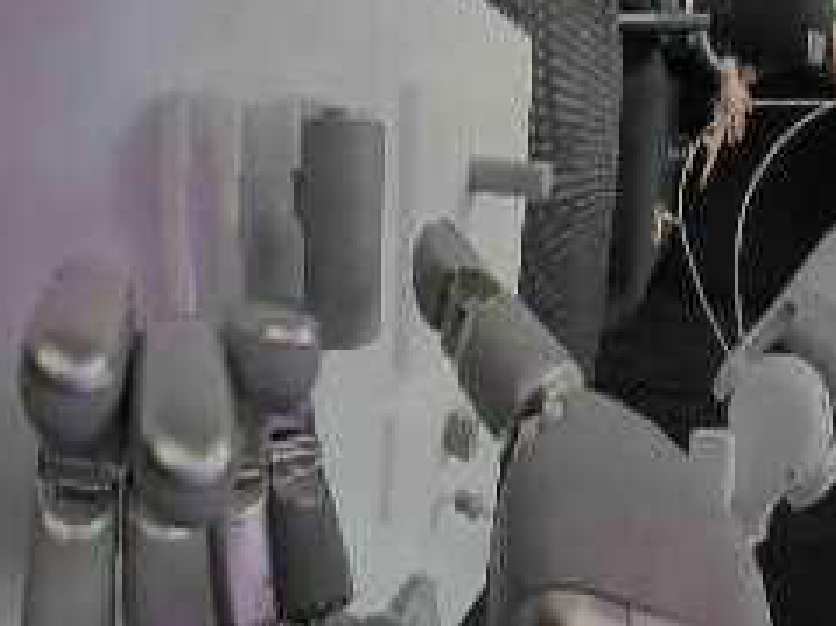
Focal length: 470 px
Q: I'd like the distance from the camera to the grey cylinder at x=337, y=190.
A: 5.3 in
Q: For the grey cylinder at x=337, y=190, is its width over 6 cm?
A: no
